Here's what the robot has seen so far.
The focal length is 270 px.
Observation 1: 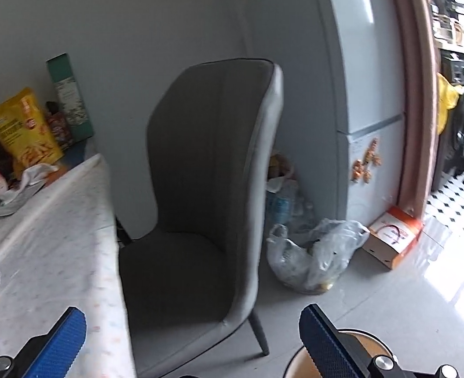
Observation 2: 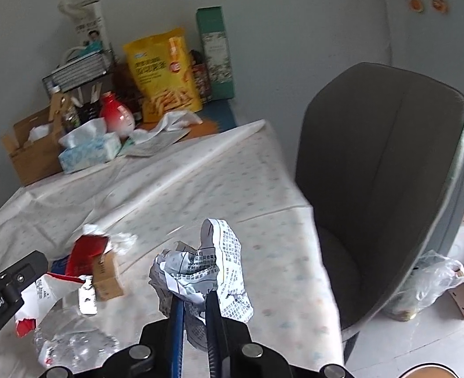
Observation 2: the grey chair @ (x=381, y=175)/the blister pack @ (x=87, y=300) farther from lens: the grey chair
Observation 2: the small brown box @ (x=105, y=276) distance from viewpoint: 9.6 inches
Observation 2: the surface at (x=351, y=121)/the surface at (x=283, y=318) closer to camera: the surface at (x=283, y=318)
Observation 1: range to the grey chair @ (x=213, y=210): 26.5 inches
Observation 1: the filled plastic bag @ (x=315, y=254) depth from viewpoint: 37.4 inches
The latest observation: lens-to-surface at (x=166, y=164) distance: 18.4 inches
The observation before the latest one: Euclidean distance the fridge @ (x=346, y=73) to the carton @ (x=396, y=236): 28.7 inches
